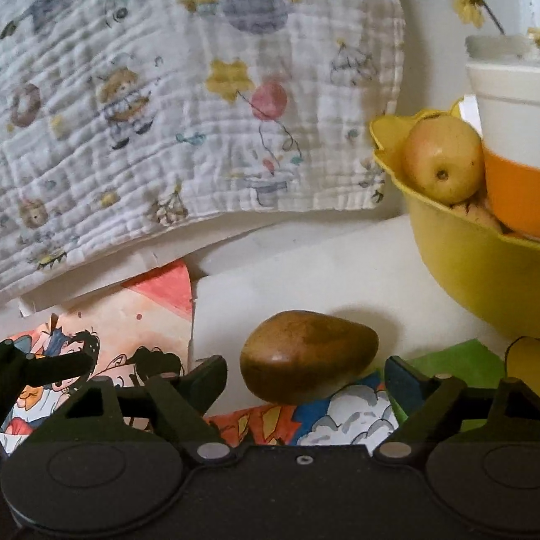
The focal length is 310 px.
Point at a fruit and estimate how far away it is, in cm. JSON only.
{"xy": [300, 357], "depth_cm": 14.7}
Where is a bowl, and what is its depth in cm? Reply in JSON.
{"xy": [533, 289], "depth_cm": 10.9}
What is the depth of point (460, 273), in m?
0.149
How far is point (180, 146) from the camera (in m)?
0.183
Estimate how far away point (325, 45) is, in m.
0.148
